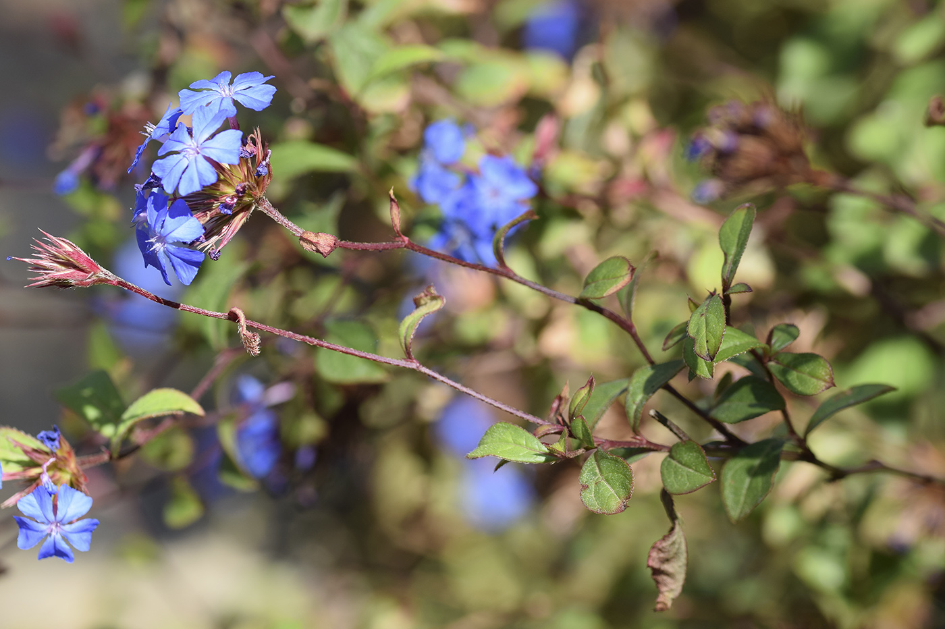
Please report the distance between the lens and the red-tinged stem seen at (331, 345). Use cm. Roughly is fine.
Somewhere near 20 cm.
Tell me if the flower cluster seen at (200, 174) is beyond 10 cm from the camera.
yes
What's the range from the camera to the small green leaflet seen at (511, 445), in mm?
About 199 mm from the camera.
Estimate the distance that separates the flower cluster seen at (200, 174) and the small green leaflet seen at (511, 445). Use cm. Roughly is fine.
Somewhere around 9 cm.
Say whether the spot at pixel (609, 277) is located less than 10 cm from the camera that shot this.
no
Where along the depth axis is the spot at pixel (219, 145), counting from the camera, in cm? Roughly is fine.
Its depth is about 20 cm.
